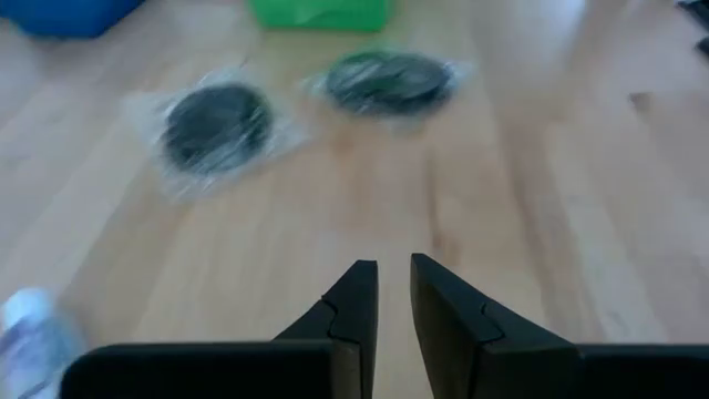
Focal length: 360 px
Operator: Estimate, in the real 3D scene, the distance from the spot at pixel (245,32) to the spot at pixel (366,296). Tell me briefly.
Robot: They're about 355 mm apart.
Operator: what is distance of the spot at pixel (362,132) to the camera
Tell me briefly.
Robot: Roughly 247 mm.
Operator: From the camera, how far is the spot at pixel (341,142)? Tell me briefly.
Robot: I'd say 242 mm.
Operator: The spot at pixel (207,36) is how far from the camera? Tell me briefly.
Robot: Somewhere near 357 mm.
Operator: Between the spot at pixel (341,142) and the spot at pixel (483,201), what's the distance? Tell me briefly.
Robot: Just about 99 mm.
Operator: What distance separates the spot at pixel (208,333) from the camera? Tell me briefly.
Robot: The camera is 166 mm from the spot at pixel (208,333).
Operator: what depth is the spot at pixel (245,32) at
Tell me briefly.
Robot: About 355 mm.
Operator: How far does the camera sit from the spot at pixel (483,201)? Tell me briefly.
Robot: Somewhere near 203 mm.
